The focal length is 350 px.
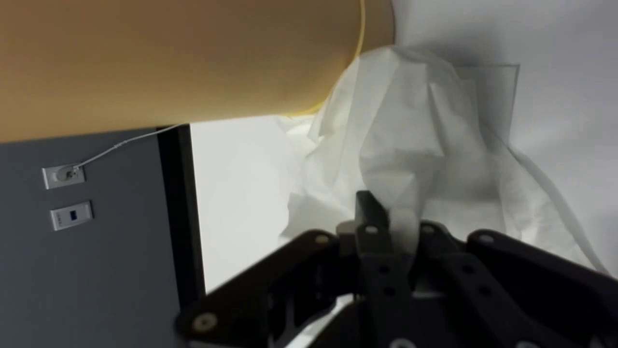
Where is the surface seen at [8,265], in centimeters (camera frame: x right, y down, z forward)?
(-86.9, 25.7, 101.6)

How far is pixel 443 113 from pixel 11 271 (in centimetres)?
130.4

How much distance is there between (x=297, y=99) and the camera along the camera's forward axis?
16.3cm

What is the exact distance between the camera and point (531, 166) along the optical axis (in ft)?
0.597

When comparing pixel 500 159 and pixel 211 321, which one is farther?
pixel 500 159

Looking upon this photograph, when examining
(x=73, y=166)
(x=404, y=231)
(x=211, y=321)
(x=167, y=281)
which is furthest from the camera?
(x=167, y=281)

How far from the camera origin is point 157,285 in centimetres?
139.4

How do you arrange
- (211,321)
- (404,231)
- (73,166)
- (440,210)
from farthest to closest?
(73,166) > (440,210) > (404,231) > (211,321)

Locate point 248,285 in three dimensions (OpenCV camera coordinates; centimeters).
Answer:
(-1.7, 3.0, 9.7)

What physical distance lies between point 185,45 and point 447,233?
0.104m

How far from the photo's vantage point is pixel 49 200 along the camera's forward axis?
107.9 cm

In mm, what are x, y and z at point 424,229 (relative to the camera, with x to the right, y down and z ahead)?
(41, 20, 129)

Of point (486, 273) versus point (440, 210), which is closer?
point (486, 273)

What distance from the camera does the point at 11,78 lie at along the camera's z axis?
65mm

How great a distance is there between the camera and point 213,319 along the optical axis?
85mm

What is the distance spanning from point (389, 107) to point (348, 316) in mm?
93

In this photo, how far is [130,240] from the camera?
1.284 meters

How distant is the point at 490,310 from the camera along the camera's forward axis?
0.263 feet

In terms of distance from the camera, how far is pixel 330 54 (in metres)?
0.154

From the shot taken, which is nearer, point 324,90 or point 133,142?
point 324,90

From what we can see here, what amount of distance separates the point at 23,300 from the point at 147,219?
1.381ft

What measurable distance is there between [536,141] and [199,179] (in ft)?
0.897

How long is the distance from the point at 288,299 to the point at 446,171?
0.094 meters
